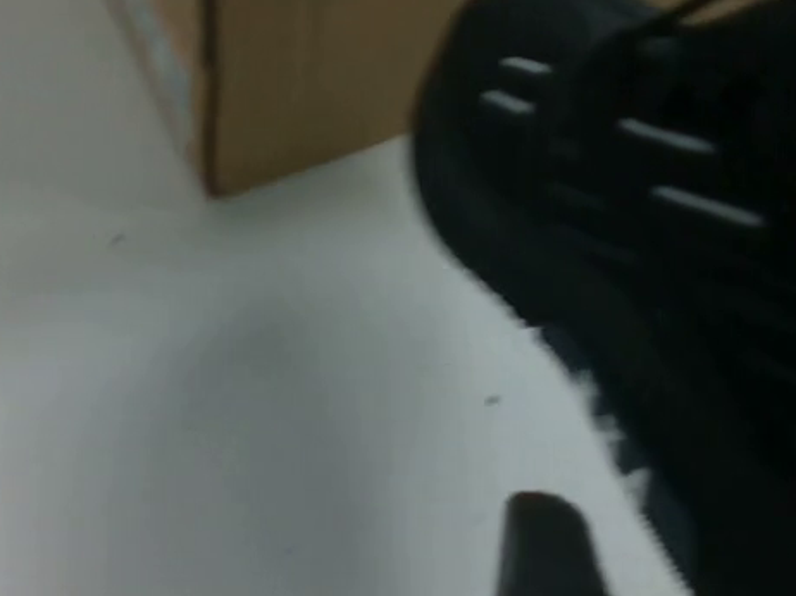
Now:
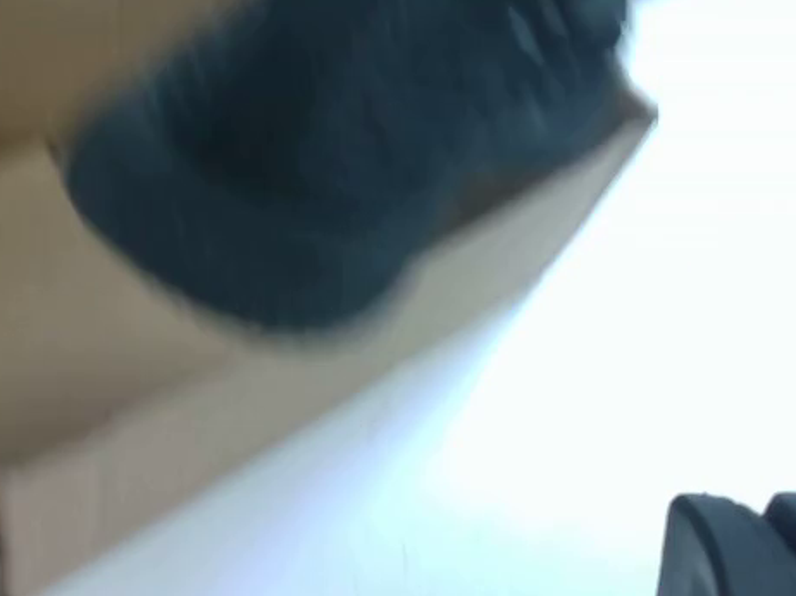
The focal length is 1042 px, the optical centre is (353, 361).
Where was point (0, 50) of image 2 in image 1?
out of view
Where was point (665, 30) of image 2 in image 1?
out of view
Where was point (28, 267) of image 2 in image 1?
out of view
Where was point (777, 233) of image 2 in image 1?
out of view
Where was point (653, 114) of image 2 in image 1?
out of view
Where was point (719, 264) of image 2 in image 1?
out of view
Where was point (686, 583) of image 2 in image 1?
on the gripper
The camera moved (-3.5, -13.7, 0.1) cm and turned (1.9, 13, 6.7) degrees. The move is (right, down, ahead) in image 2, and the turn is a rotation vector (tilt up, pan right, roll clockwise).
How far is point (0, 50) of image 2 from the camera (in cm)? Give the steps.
Same point in image 1: out of view, so can't triangulate
Depth ≈ 44.4 cm
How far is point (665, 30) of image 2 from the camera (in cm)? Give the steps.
Same point in image 1: out of view, so can't triangulate
Depth ≈ 69.0 cm
